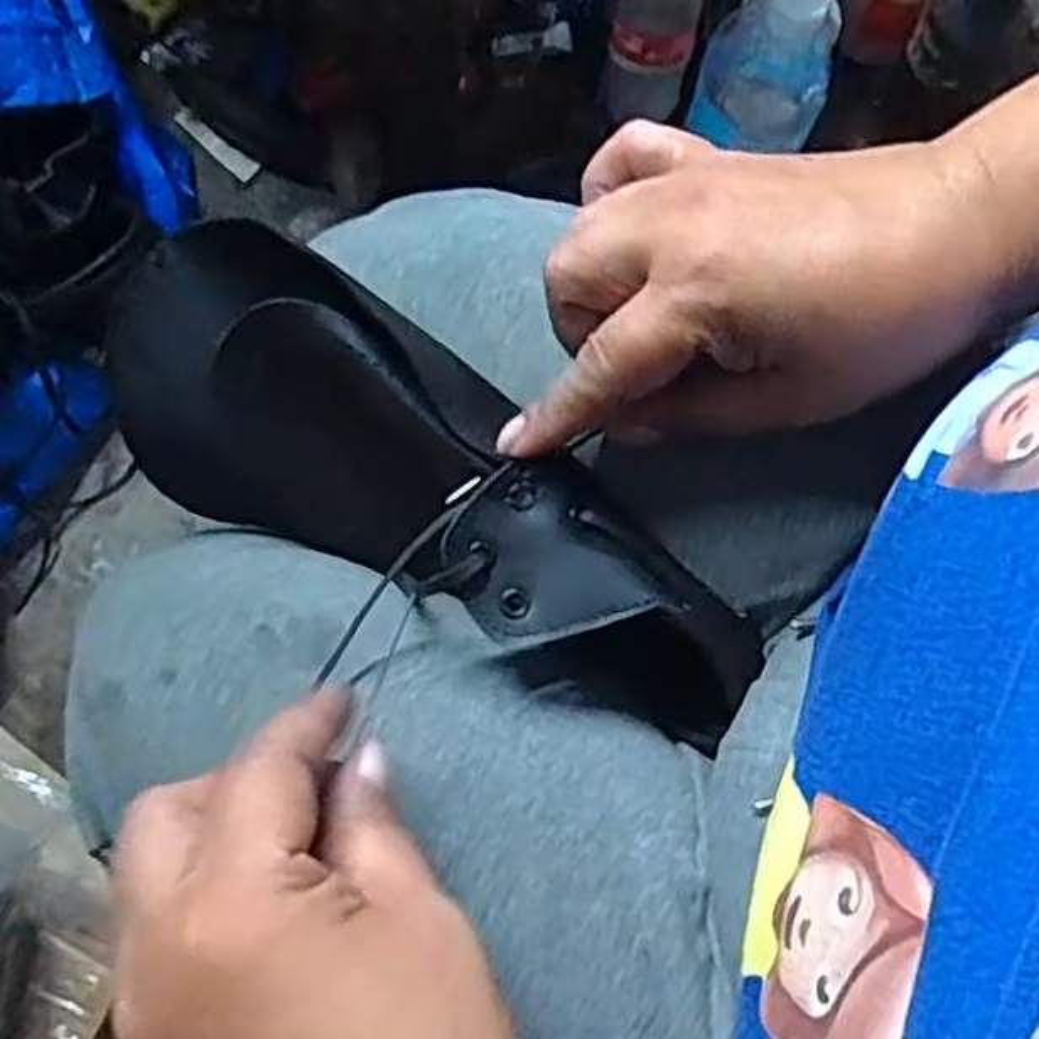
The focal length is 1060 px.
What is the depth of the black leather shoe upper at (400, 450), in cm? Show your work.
Opposite edges: (115, 310), (763, 665)
Real span ≈ 23.3 cm
Span in the image = √((763 - 115)² + (665 - 310)²) = 739 px
Depth = focal length × real span / span in the image = 1060 × 23.3 / 739 = 33.4 cm
